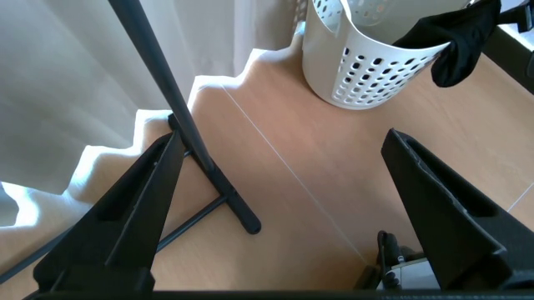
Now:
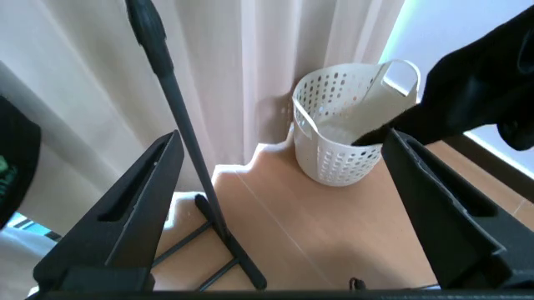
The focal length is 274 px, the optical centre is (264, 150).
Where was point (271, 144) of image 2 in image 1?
[270, 50]
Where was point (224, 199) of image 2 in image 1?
[206, 121]
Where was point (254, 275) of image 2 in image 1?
[246, 216]
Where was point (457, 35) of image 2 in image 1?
out of view
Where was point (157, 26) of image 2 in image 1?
out of view
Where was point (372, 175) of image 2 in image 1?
[400, 96]
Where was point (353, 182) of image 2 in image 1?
[375, 105]
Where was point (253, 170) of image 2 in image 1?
[245, 84]
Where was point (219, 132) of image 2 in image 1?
[198, 21]
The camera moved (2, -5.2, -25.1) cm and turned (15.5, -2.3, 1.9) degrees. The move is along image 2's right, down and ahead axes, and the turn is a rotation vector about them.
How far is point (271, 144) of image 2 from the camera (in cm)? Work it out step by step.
Match in image 1: (270, 50)
Lens distortion: small
Without the rotation = (270, 50) rotated by (-15.5, 2.3, -1.9) degrees = (278, 128)
Parallax in y = 128 - 144 = -16 px
Pixels from centre = 128 - 150 = -22 px
Depth = (focal length · move down - pixels from centre · move ahead) / parallax = (274 · (-5.2) - (-22) · (-25.1)) / (-16) = (-1424.8 - 552.2) / (-16) = -1977 / (-16) = 123.6 cm
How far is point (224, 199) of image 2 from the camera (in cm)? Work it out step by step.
Match in image 1: (206, 121)
Lens distortion: small
Without the rotation = (206, 121) rotated by (-15.5, 2.3, -1.9) degrees = (217, 197)
Parallax in x = 217 - 224 = -7 px, too small to triangulate
Estimated depth ≈ 107.3 cm
